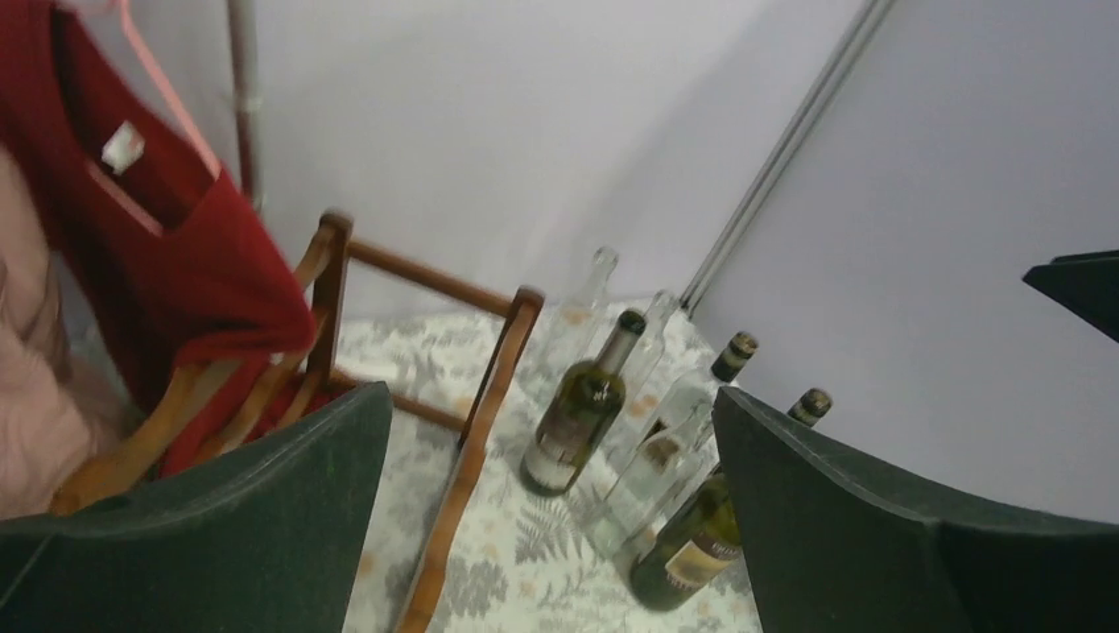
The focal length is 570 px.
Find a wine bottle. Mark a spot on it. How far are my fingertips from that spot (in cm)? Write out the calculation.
Where the fingertips would meet: at (553, 394), depth ≈ 14.9 cm
Wine bottle: at (585, 408), depth ≈ 60.8 cm
Ahead = object depth - fingertip depth = 60.8 - 14.9 = 45.9 cm
Right of the fingertips ≈ 2.7 cm
Down from the fingertips ≈ 7.3 cm
Total distance = sqrt(ahead^2 + right^2 + down^2) = sqrt(45.9^2 + 2.7^2 + 7.3^2) = 46.6 cm
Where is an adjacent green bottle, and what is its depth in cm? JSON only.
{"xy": [697, 547], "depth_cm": 56.6}
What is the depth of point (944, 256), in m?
0.780
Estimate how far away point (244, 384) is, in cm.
51.4
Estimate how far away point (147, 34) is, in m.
0.492
